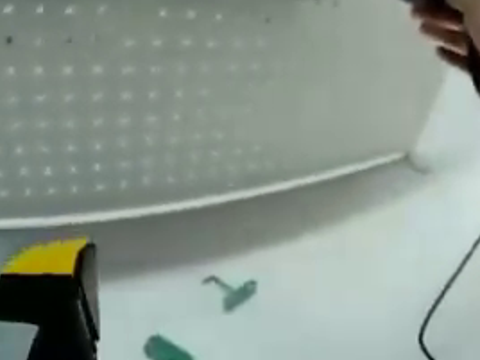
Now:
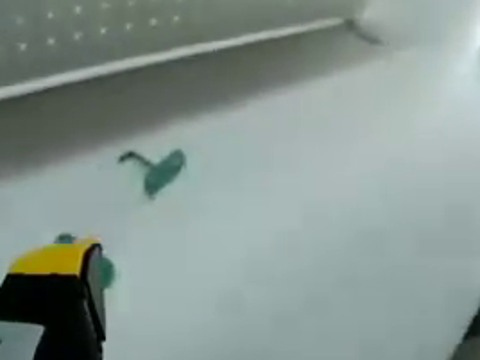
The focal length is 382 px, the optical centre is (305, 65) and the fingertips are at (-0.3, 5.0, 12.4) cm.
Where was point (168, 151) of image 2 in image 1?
[245, 280]
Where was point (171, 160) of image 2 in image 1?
[246, 286]
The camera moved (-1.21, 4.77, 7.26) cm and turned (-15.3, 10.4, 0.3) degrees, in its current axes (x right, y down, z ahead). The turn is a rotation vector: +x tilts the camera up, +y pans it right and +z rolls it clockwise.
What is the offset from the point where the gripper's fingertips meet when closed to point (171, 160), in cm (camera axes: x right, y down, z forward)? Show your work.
Same point in image 1: (246, 286)
Lens distortion: too large to triangulate
Depth by eye ≈ 26.4 cm
Right of the camera ≈ -9.9 cm
Down from the camera ≈ 7.0 cm
Offset = (right, down, depth) − fingertips = (-9.9, 7.0, 26.4) − (-0.3, 5.0, 12.4) = (-9.6, 2.0, 14.0) cm
Would the fingertips close on that exact spot? no
